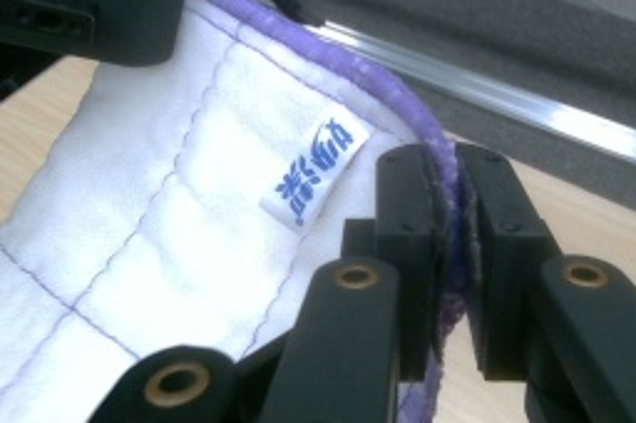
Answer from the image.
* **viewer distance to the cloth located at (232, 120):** 12.5 cm
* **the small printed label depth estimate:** 11.4 cm
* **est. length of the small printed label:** 2.8 cm
